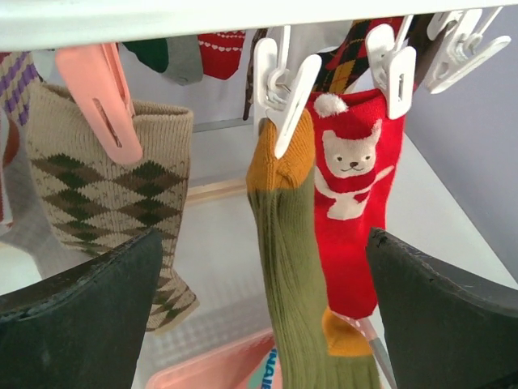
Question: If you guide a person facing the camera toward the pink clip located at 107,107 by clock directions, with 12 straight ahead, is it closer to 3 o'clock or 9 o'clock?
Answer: 3 o'clock

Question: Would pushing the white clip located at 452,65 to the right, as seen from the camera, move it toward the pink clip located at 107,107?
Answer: no

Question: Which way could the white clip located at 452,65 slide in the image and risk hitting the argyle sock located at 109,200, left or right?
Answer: left

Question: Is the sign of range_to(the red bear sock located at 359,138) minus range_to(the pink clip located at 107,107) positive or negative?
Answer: positive

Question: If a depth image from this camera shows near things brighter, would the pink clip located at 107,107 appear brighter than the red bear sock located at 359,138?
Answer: yes

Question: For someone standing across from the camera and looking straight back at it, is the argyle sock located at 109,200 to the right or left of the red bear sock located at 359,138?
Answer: right

